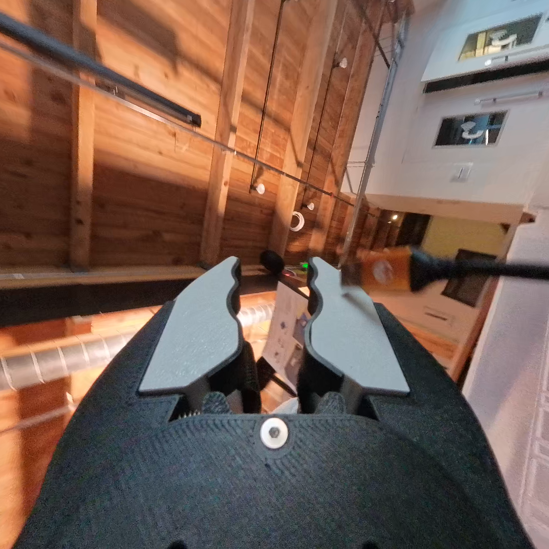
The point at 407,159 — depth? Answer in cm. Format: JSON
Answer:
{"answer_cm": 410}
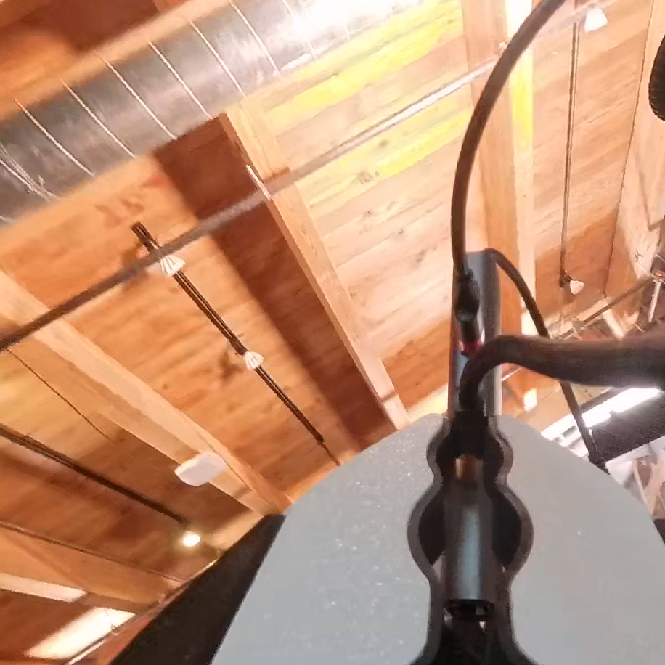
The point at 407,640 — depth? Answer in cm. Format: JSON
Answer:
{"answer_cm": 7}
